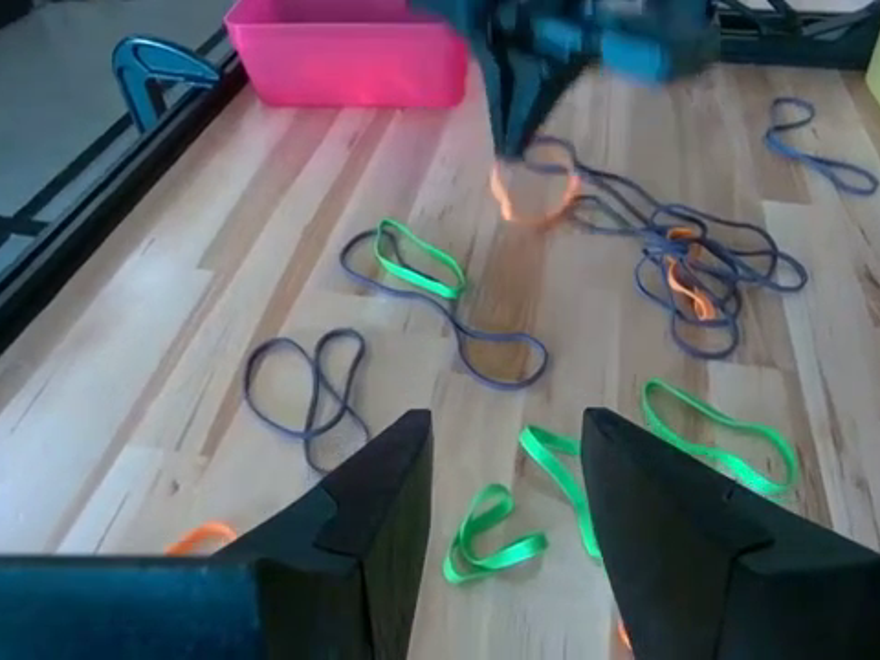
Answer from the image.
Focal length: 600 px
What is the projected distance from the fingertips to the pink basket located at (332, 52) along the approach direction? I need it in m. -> about 0.384 m
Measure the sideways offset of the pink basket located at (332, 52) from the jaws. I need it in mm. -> left: 106 mm
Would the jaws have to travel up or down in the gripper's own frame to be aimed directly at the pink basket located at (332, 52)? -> up
